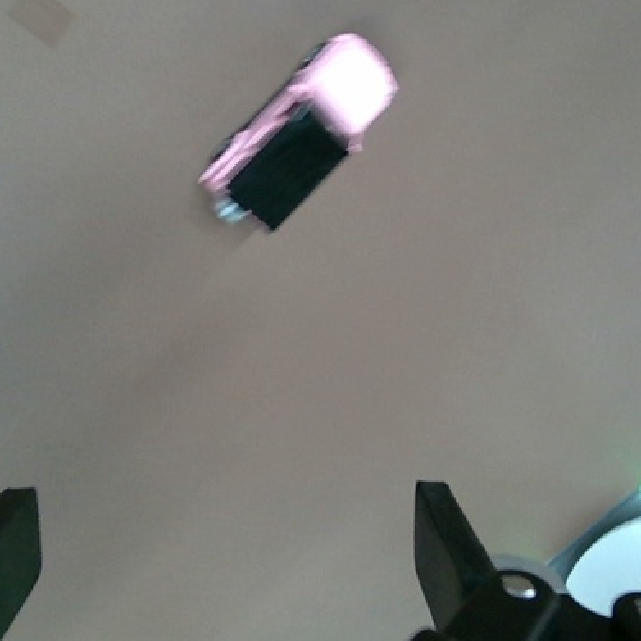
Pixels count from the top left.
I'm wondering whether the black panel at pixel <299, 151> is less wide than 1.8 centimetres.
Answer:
no
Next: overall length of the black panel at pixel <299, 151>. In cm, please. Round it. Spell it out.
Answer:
six centimetres
